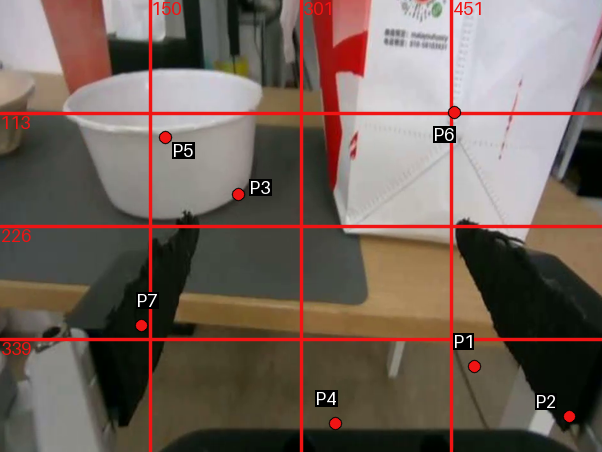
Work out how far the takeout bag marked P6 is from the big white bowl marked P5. 0.291 metres.
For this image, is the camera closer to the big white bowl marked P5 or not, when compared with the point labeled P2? No.
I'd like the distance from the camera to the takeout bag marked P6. 0.308 metres.
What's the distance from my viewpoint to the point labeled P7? 0.083 metres.
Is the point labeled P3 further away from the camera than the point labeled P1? No.
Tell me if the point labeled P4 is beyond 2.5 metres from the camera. No.
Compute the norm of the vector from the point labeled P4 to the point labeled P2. 1.067 metres.
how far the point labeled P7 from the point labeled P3 0.341 metres.
